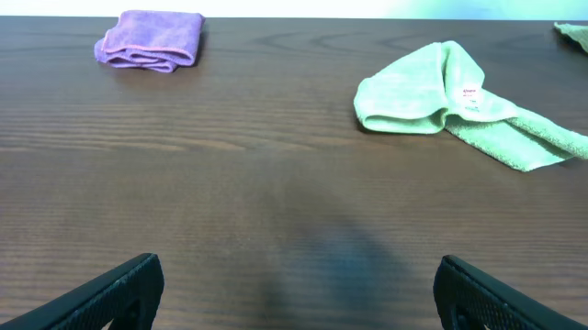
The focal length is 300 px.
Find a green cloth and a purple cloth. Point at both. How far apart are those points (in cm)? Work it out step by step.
Green cloth: pixel (425, 90), depth ≈ 30.7 cm
Purple cloth: pixel (150, 41), depth ≈ 40.3 cm
Offset in the image plane ≈ 34.5 cm
Depth offset = 40.3 - 30.7 = 9.6 cm
Distance = sqrt(offset in the image plane^2 + depth offset^2) = sqrt(34.5^2 + 9.6^2) = 35.8 cm
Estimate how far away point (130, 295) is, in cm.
7.9
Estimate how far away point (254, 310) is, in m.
0.205
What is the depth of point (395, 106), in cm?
30.5
